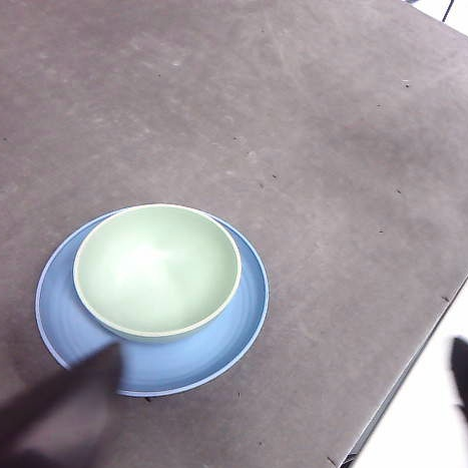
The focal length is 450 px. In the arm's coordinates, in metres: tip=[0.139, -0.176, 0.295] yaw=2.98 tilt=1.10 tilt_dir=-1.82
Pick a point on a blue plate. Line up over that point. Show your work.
Blue plate: pixel (158, 370)
Going straight down, the gripper lands: below the image
Gap right in the image ≈ -0.072 m
Gap up in the image ≈ 0.117 m
Image right, in the arm's axes = (cos(yaw), sin(yaw)) = (cos(2.98), sin(2.98)) = (-0.987, 0.161)
Image up, in the arm's axes = (-sin(yaw), cos(yaw)) = (-0.161, -0.987)
Move = gap right × image right + gap up × image up = -0.072 × (-0.987, 0.161) + 0.117 × (-0.161, -0.987) = (0.052, -0.127) m
Target = tip + move = (0.139, -0.176) + (0.052, -0.127) = (0.191, -0.303) m
Length of the move = √(0.052² + (-0.127)²) = 0.137 m
Lined up before moving (within 0.02 m)? 0.137 ≥ 0.02, so no
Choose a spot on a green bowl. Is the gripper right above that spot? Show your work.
Green bowl: pixel (156, 270)
Going straight down, the gripper lands: below the image
Gap right in the image ≈ -0.093 m
Gap up in the image ≈ 0.222 m
Image right, in the arm's axes = (cos(yaw), sin(yaw)) = (cos(2.98), sin(2.98)) = (-0.987, 0.161)
Image up, in the arm's axes = (-sin(yaw), cos(yaw)) = (-0.161, -0.987)
Move = gap right × image right + gap up × image up = -0.093 × (-0.987, 0.161) + 0.222 × (-0.161, -0.987) = (0.056, -0.234) m
Target = tip + move = (0.139, -0.176) + (0.056, -0.234) = (0.195, -0.410) m
Length of the move = √(0.056² + (-0.234)²) = 0.241 m
Lined up (within 0.02 m)? 0.241 ≥ 0.02, so no
